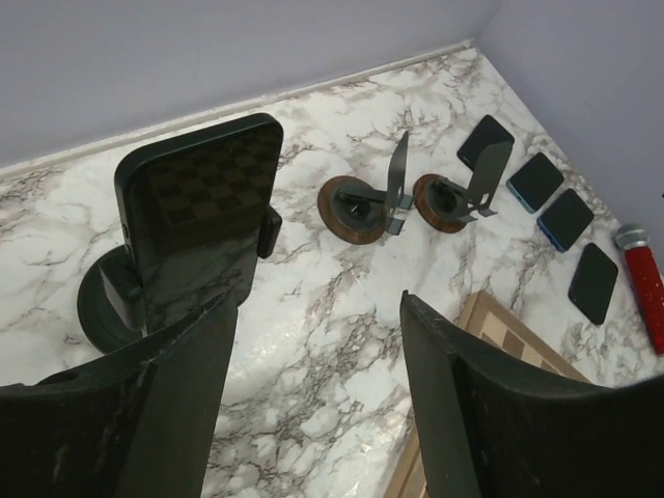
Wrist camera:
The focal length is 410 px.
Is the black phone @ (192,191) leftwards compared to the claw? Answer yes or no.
yes

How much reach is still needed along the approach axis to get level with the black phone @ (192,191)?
Moving straight along its axis, the tool tip reaches the level of the black phone @ (192,191) after 0.038 m.

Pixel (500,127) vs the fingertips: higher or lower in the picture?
Pixel (500,127) is higher in the picture.

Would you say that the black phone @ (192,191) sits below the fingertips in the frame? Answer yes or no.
No.

